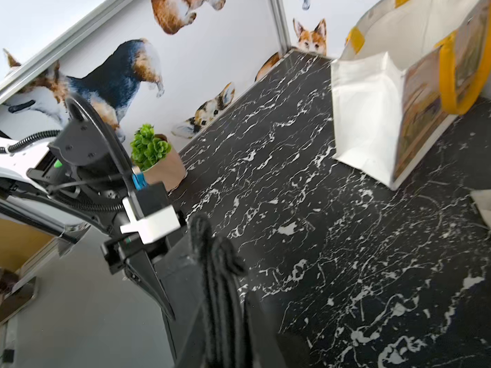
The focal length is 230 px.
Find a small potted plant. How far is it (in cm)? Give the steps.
Position in the image: (155, 157)
Endpoints: (136, 131), (176, 187)
Span in pixels = sqrt((176 - 136)**2 + (187 - 131)**2) = 69 px
Real span ~ 18.8 cm
Depth = focal length * real span / span in pixels = 230 * 18.8 / 69 = 62.7 cm
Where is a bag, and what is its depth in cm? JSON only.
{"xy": [410, 72], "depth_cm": 30.9}
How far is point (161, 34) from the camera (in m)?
0.687
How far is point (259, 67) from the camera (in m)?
0.924
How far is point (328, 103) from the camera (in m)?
0.665
